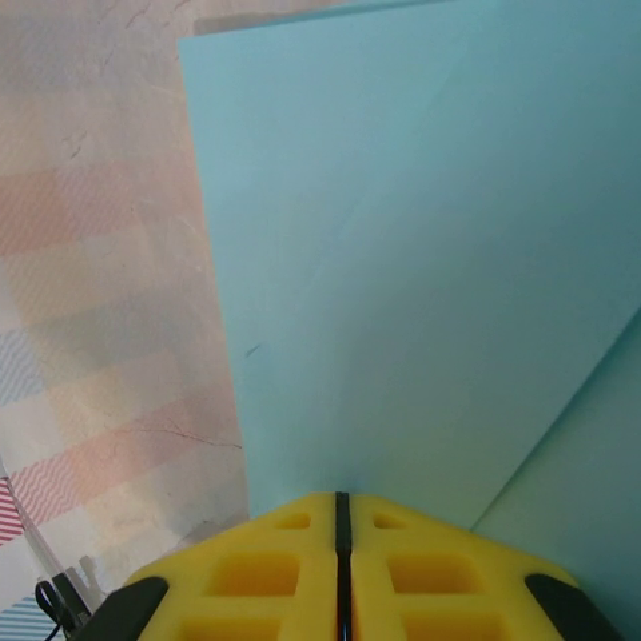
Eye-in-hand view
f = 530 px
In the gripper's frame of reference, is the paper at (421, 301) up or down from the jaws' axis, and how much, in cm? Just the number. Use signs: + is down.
-4.5
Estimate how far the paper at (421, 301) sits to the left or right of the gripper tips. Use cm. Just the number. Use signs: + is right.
0.9
